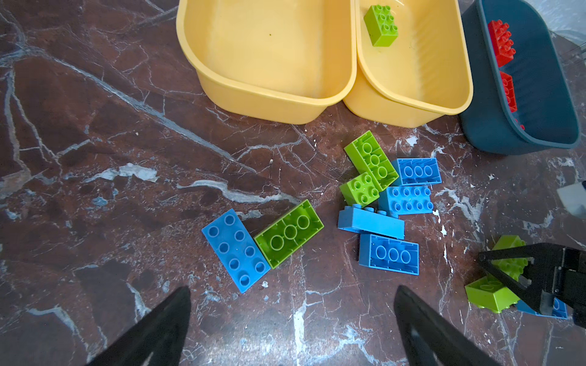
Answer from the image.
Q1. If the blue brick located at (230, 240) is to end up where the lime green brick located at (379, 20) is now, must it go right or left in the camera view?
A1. right

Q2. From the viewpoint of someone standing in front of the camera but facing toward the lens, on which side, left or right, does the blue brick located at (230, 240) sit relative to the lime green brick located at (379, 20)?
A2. right

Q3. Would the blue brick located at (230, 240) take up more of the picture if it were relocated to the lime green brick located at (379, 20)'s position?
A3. no

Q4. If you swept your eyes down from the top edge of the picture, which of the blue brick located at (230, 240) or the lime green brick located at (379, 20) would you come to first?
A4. the lime green brick

